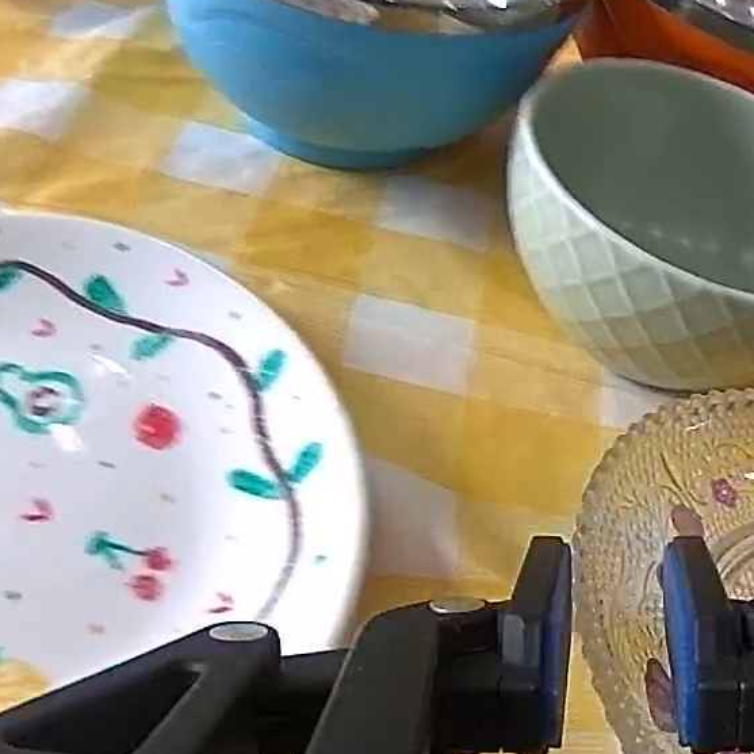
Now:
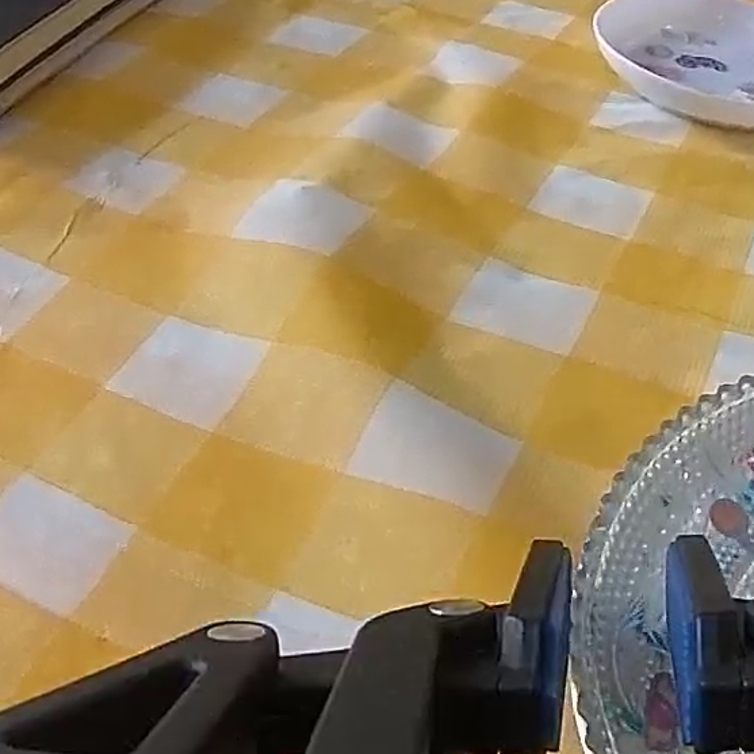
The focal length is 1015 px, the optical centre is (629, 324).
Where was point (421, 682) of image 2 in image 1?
on the gripper
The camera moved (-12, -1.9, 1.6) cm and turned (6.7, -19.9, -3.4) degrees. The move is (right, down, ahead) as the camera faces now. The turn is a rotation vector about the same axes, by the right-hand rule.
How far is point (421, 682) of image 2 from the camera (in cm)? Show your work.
Same point in image 1: it moves with the camera, so can't triangulate
Estimated depth: about 8.6 cm
